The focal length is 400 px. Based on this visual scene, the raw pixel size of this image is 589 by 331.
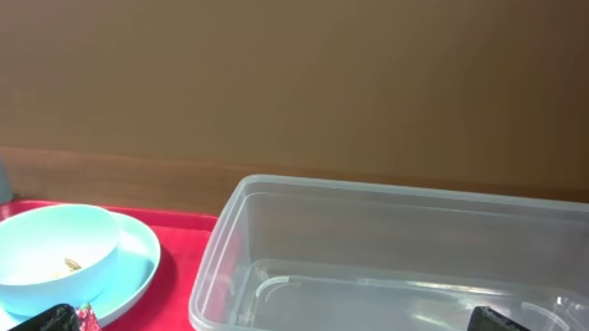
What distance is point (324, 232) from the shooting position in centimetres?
36.7

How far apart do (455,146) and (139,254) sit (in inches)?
18.25

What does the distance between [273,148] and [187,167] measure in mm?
134

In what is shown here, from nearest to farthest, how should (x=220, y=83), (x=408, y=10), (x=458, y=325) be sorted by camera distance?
(x=458, y=325)
(x=408, y=10)
(x=220, y=83)

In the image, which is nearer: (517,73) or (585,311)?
(585,311)

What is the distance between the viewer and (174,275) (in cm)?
37.5

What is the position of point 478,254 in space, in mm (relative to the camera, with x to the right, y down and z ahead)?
(163, 80, 364)

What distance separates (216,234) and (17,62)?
519 millimetres

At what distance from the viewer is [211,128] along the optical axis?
61.2cm

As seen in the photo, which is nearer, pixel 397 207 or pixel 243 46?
pixel 397 207

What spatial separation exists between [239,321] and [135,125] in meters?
0.40

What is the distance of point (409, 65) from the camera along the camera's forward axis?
56.1 centimetres

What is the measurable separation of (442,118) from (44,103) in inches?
23.74

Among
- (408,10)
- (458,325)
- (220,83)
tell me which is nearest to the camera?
(458,325)

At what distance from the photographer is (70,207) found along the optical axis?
387 millimetres

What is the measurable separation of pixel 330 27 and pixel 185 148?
281mm

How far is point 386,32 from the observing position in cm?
54.5

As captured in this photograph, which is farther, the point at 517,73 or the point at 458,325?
the point at 517,73

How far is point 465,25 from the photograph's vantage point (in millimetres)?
536

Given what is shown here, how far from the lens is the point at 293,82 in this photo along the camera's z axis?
0.58 m

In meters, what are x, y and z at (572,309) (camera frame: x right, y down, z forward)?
(0.239, 0.124, 0.354)

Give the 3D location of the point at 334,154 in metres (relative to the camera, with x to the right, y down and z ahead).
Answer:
(0.060, -0.017, 0.621)

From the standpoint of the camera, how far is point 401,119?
59.4cm
